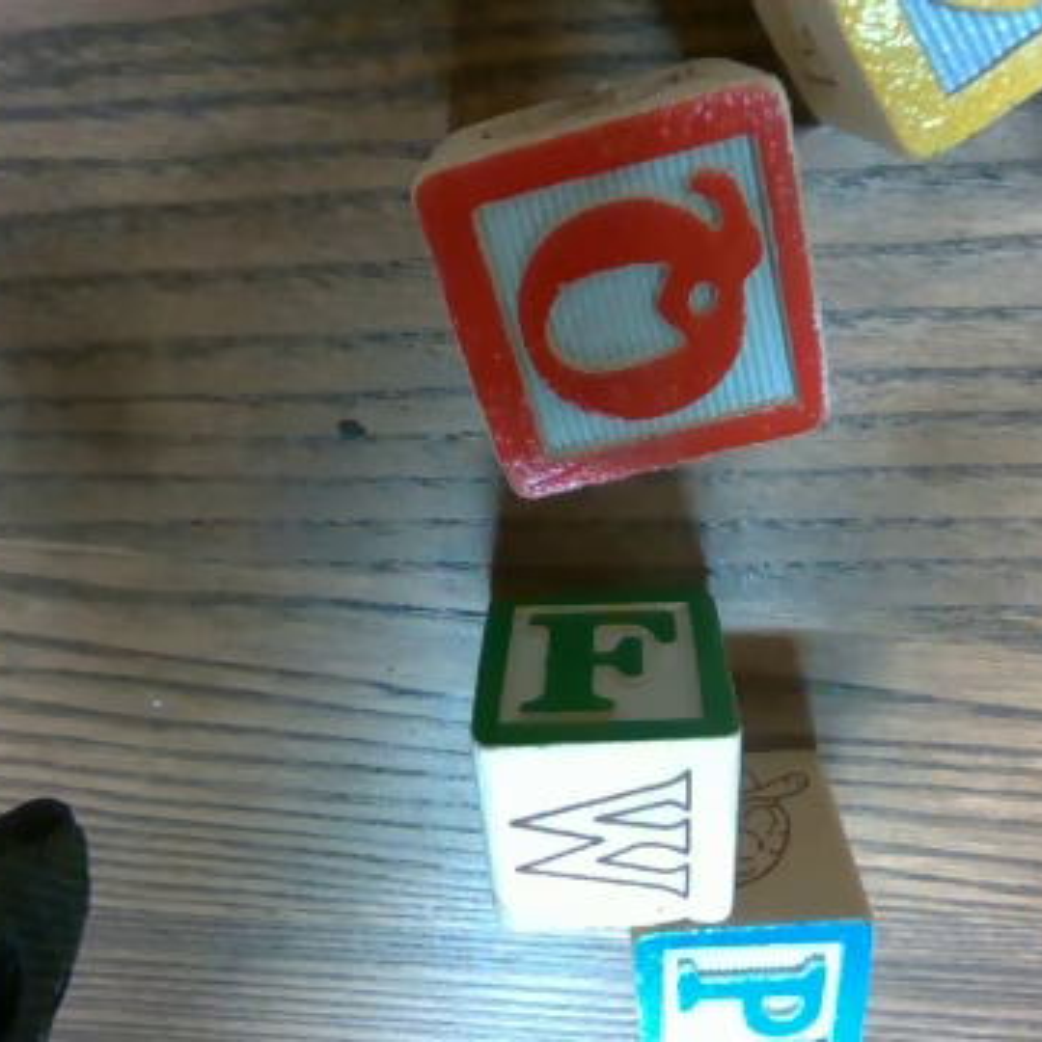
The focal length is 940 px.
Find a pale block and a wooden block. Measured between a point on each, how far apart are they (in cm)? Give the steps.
Pale block: pixel (603, 713), depth: about 10.4 cm
Wooden block: pixel (609, 201), depth: about 7.3 cm
Offset in the image plane: about 4.6 cm
Depth offset = 10.4 - 7.3 = 3.1 cm
Total distance = sqrt(offset in the image plane^2 + depth offset^2) = sqrt(4.6^2 + 3.1^2) = 5.5 cm
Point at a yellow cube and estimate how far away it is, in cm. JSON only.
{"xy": [913, 70], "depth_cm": 6.8}
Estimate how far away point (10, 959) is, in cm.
7.8
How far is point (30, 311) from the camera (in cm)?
10.8
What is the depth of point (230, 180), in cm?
10.1
